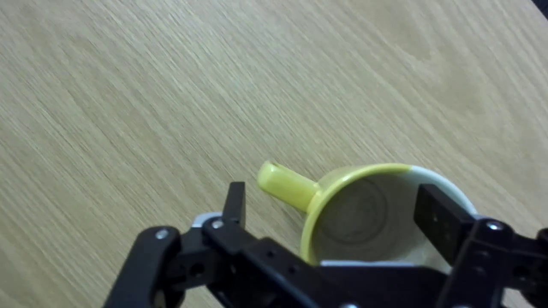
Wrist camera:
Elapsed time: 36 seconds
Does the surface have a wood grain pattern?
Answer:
Yes, the surface has a visible wood grain pattern.
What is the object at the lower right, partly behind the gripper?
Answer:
It is a mug lying on its side.
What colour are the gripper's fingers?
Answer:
Mostly black
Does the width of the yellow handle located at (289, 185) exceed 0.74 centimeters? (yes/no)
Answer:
yes
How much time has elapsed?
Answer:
36 seconds have elapsed.
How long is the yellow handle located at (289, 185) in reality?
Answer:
3.3 centimeters
